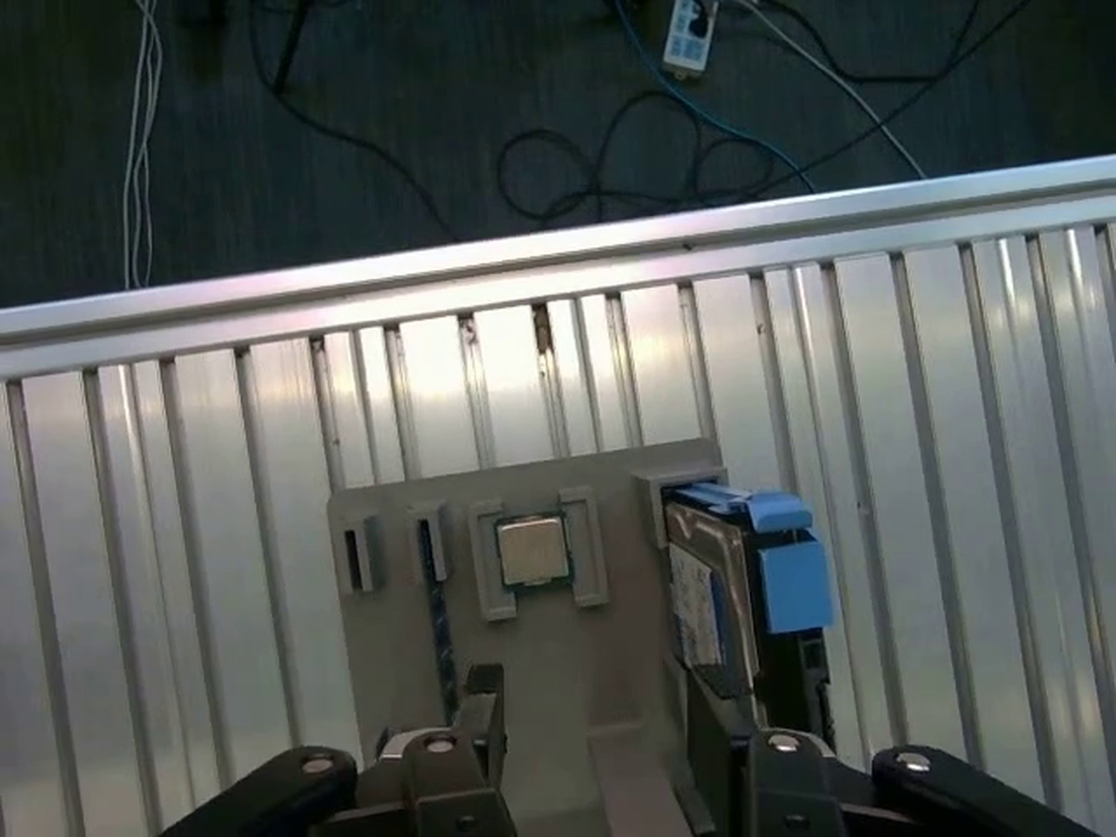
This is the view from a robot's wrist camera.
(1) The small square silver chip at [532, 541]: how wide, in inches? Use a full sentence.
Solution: A grasp on the small square silver chip at [532, 541] requires a jaw opening of about 1.3 inches.
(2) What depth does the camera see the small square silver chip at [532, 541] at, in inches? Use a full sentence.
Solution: In camera coordinates, the small square silver chip at [532, 541] has a depth of 13.7 inches.
